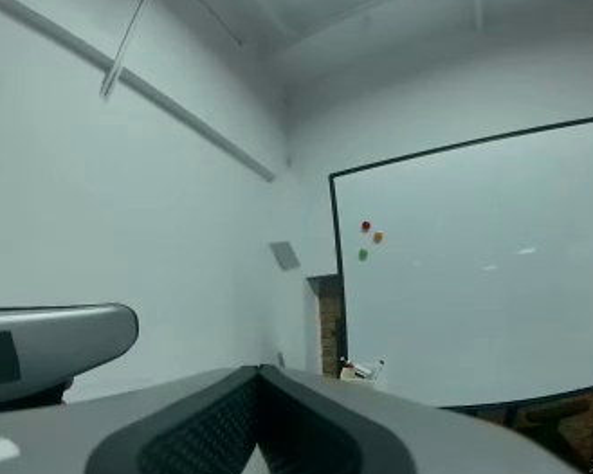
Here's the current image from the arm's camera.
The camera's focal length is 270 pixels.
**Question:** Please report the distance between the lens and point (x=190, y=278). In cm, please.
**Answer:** 115

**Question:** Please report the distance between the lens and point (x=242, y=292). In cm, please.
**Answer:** 144

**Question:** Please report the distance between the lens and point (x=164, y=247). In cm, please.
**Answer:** 106

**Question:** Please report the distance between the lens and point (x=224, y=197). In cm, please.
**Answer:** 146

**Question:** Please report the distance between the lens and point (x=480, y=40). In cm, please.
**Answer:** 156

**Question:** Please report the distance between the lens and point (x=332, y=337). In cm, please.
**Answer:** 178

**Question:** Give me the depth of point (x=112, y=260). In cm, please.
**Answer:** 85

